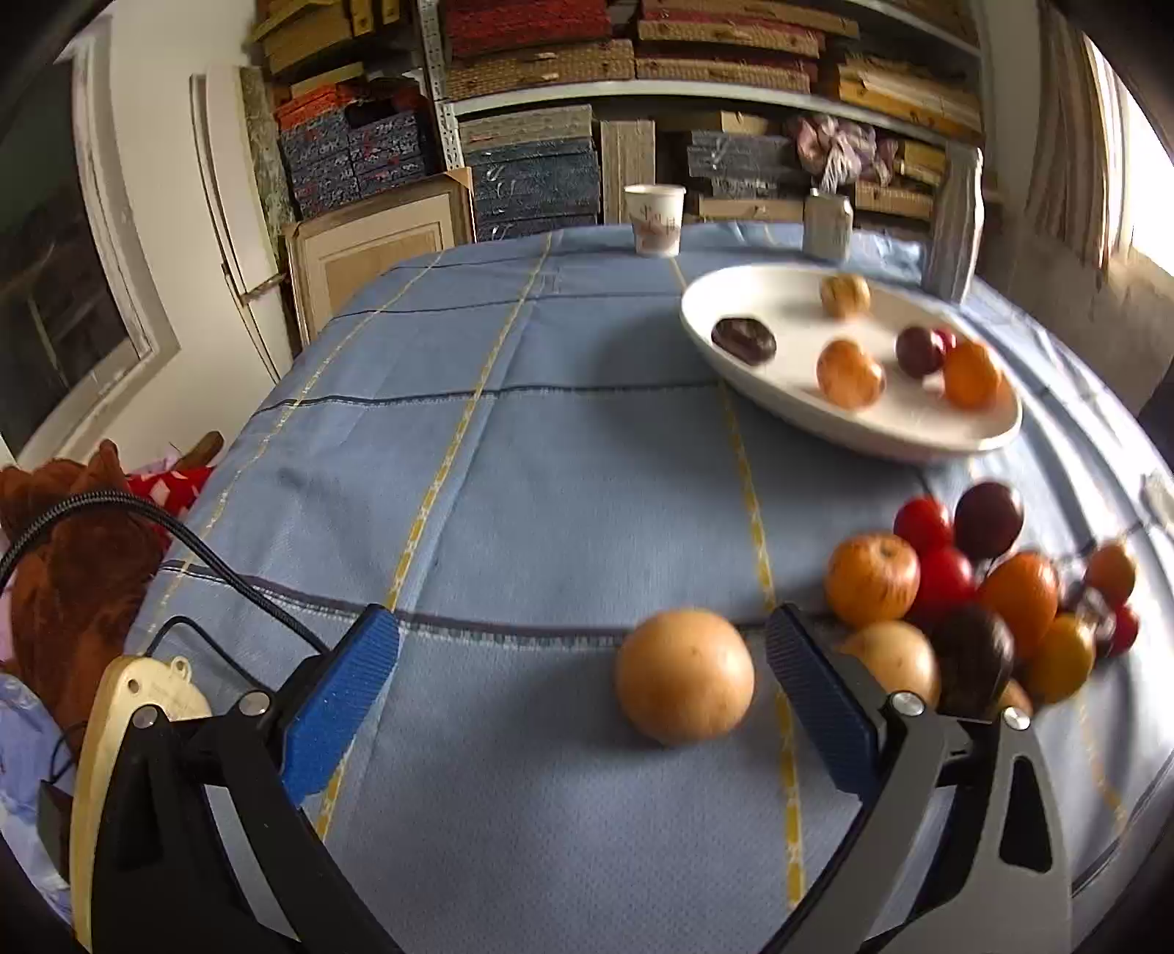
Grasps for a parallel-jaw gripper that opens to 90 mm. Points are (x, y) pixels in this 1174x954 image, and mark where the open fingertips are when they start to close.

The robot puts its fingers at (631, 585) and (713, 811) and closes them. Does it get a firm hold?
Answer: Yes

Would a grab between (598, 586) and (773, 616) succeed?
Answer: No

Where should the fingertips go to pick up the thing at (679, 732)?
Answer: [[587, 660], [777, 709]]

